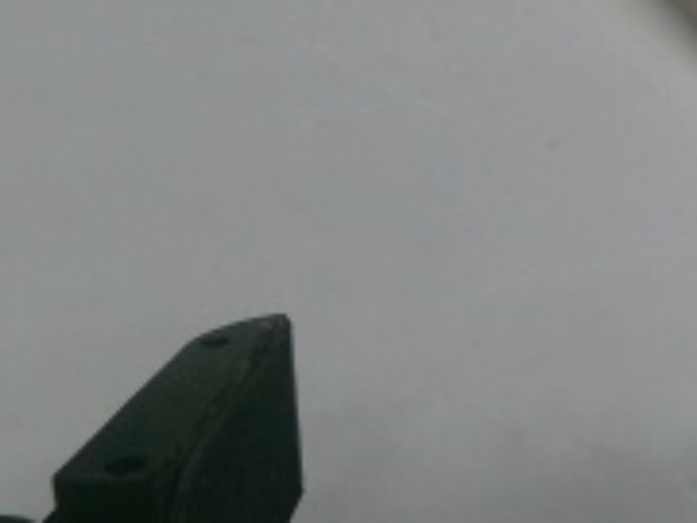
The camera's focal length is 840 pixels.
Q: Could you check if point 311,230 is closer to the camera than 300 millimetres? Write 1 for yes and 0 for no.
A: 1
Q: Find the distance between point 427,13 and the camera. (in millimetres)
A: About 224 millimetres.
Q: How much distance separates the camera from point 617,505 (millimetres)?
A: Its depth is about 125 millimetres.
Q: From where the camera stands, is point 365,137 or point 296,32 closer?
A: It looks like point 365,137 is nearer.
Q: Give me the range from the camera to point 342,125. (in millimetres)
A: The depth is 192 millimetres.
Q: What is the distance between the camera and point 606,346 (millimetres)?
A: Roughly 146 millimetres.
